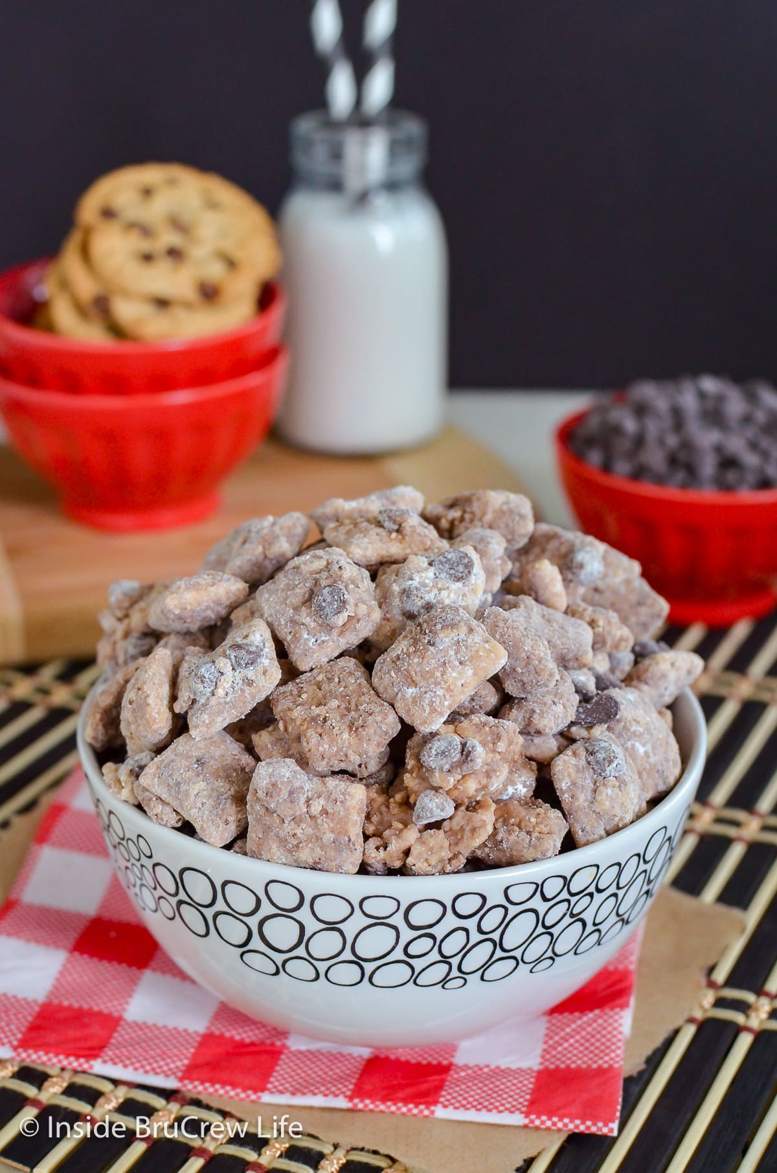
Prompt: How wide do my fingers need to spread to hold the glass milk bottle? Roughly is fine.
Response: 0.07 metres.

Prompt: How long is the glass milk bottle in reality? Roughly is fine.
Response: 0.14 metres.

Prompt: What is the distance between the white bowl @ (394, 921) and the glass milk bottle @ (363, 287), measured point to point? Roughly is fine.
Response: 0.44 metres.

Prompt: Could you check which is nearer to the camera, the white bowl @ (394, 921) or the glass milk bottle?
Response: The white bowl.

